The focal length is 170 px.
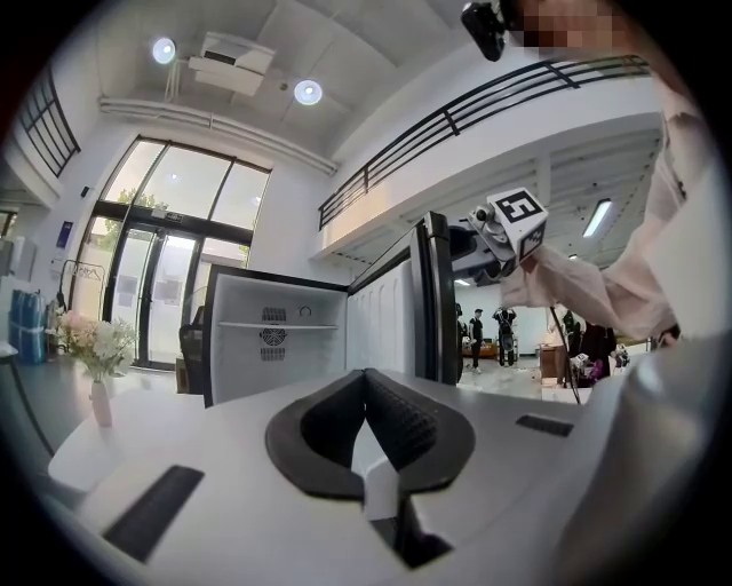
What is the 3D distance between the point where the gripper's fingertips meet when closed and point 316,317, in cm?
64.4

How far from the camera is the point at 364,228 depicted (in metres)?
2.36

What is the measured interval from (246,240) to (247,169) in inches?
73.16

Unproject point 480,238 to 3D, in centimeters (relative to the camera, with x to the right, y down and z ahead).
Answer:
(17.4, -7.1, 22.3)

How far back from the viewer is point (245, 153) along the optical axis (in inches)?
112.59

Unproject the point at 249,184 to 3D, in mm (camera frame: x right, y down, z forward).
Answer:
(-2555, -2283, 3129)

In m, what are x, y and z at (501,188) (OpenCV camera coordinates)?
(1.677, -1.200, 1.605)

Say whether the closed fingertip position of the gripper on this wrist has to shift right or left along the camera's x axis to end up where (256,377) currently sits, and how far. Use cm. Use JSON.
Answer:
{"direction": "left", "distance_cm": 39.1}

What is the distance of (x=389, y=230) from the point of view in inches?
114.70

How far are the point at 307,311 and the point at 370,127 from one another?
4070 millimetres

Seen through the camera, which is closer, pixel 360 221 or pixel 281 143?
pixel 360 221

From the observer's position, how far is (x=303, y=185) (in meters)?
3.68

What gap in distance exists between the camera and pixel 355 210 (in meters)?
2.46

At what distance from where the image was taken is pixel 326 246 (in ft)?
9.75

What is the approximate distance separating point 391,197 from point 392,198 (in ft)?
0.11

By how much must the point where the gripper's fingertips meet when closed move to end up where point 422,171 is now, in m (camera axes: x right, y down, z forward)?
(0.636, -1.322, 1.527)

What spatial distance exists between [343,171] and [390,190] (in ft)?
7.70

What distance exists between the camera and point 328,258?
388.3cm

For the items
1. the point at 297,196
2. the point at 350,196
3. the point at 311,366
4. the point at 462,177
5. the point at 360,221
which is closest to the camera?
the point at 311,366

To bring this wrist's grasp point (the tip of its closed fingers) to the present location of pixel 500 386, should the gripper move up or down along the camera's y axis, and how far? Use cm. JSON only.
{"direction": "down", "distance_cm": 190.9}

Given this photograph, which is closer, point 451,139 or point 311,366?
point 311,366

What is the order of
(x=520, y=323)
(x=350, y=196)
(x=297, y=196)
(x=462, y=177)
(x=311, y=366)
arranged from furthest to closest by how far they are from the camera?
(x=520, y=323), (x=297, y=196), (x=350, y=196), (x=462, y=177), (x=311, y=366)

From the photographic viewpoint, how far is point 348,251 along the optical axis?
3.89 m

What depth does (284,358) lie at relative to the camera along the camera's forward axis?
1.969 feet

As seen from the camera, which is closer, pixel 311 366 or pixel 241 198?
pixel 311 366

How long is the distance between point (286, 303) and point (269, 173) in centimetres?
439.6

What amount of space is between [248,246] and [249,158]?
220.8 cm
